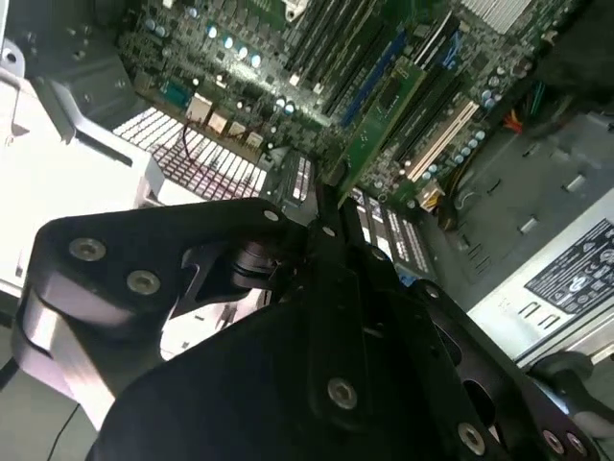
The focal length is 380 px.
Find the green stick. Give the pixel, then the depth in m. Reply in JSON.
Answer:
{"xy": [383, 128], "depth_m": 0.163}

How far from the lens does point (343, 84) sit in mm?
334

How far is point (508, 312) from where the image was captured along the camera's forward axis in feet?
0.88

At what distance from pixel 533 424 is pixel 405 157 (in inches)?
11.93

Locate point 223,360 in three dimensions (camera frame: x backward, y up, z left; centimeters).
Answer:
(-6.9, -2.4, 1.5)

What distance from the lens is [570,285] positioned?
0.833 feet

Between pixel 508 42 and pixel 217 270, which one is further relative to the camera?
pixel 508 42

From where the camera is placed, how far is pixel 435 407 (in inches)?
2.76

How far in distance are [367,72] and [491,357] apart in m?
0.28

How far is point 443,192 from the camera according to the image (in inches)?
14.30

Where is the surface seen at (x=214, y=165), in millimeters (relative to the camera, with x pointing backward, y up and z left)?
(-299, 49, 72)

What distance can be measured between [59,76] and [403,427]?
0.26 m

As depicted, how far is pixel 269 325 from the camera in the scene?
0.267 feet

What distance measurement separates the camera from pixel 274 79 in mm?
337

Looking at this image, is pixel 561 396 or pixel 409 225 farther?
pixel 561 396

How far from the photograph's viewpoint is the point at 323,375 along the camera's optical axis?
68 mm

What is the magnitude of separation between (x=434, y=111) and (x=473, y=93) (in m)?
0.04

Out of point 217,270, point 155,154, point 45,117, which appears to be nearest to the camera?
point 217,270
